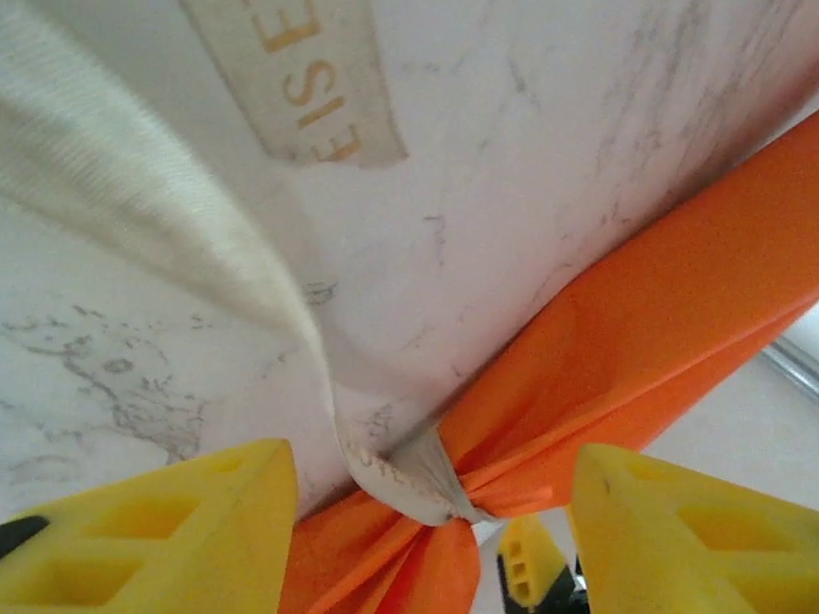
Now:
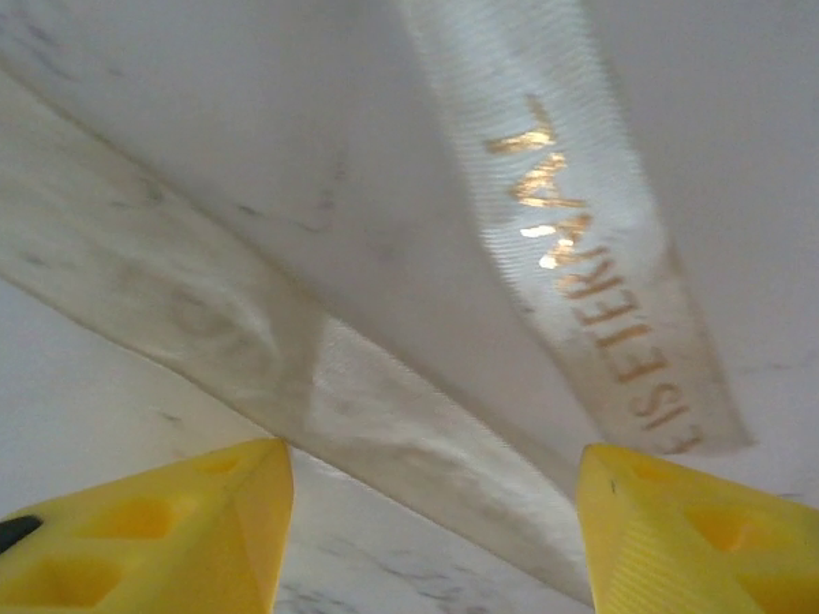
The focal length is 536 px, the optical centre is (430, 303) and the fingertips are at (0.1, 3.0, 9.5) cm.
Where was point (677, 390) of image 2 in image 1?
[333, 72]
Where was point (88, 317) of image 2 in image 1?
out of view
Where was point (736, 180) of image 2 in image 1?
out of view
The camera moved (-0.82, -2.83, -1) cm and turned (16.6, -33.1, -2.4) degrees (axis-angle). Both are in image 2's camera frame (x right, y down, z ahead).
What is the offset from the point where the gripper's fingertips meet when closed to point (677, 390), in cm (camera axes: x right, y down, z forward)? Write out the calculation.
Same point in image 1: (333, 72)
Lens distortion: small
Without the rotation = (333, 72) rotated by (-16.6, 33.1, 2.4) degrees = (660, 237)
Disparity in y = 237 - 390 = -153 px
Pixels from centre = 237 - 303 = -66 px
Depth = (focal length * move down - pixels from centre * move ahead) / disparity = (536 * (-2.83) - (-66) * (-1)) / (-153) = (-1516.88 - 66) / (-153) = -1582.88 / (-153) = 10.3 cm
Right of the camera = (x - centre x) * depth / focal length = (677 - 430) * 10.3 / 536 = 4.7 cm
Down from the camera = (y - centre y) * depth / focal length = (390 - 303) * 10.3 / 536 = 1.7 cm
From the fingertips = (right, down, depth) - fingertips = (4.7, 1.7, 10.3) - (0.1, 3.0, 9.5) = (4.6, -1.3, 0.8) cm
Would the fingertips close on that exact spot? maybe
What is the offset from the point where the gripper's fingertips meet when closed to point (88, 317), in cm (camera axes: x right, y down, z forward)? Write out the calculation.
Same point in image 1: out of view, so can't triangulate
Depth ~ 7.6 cm
Right of the camera = (x - centre x) * depth / focal length = (88 - 430) * 7.6 / 536 = -4.8 cm
Down from the camera = (y - centre y) * depth / focal length = (317 - 303) * 7.6 / 536 = 0.2 cm
From the fingertips = (right, down, depth) - fingertips = (-4.8, 0.2, 7.6) - (0.1, 3.0, 9.5) = (-4.9, -2.8, -1.9) cm
Would the fingertips close on that exact spot? no
